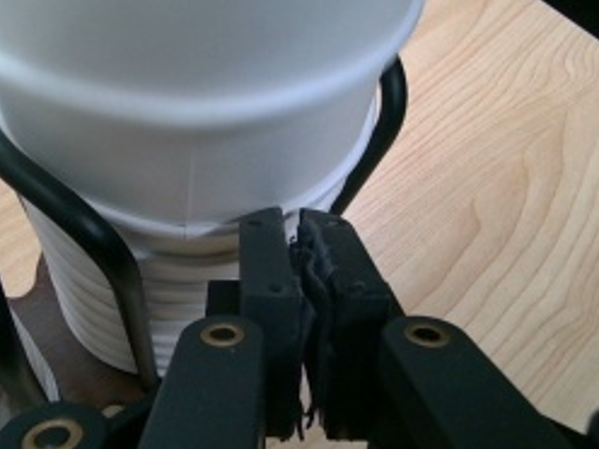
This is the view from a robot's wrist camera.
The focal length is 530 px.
(1) In three-dimensional space, how far apart are the holder seen at (90, 235) and point (66, 136) (mm)?
Solution: ~19 mm
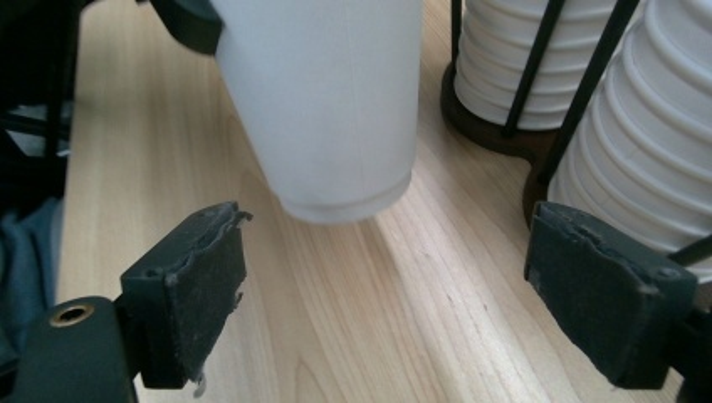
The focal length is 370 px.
(2) In three-dimensional space, how far apart are the cup seen at (336, 101) and the stacks seen at (647, 151) (mm)?
Solution: ~106 mm
